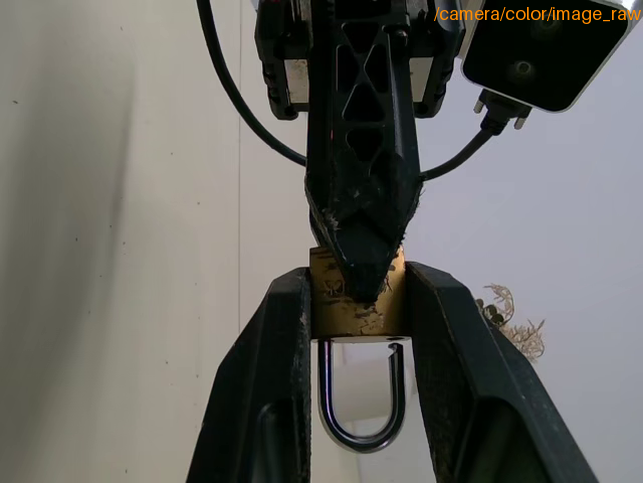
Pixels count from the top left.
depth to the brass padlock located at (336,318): 0.087 metres
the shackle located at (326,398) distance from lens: 0.101 metres
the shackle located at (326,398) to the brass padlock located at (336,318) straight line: 0.027 metres
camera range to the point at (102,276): 0.219 metres
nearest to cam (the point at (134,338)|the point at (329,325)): the point at (329,325)
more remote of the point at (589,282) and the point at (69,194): the point at (589,282)
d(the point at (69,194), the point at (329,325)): 0.189 metres
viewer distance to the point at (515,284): 0.675 metres
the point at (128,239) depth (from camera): 0.245 metres
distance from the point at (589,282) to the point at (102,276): 0.711 metres
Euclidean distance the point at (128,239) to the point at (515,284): 0.633 metres
